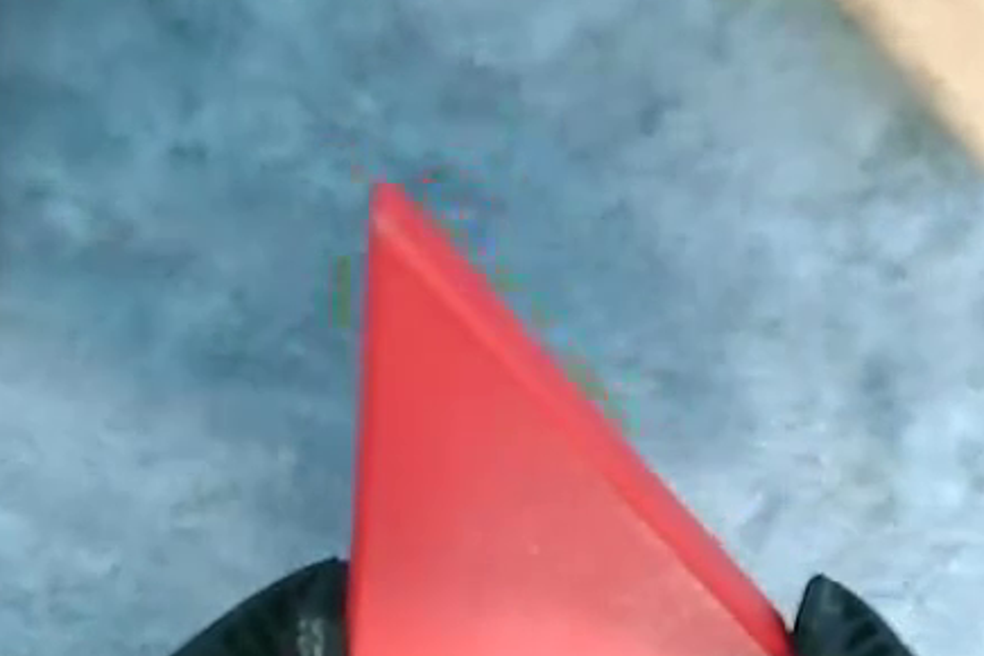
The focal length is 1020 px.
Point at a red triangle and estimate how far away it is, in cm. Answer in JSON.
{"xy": [546, 614], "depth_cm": 10.9}
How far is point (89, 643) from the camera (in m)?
0.154
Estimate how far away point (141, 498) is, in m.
0.141
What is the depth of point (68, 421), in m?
0.135
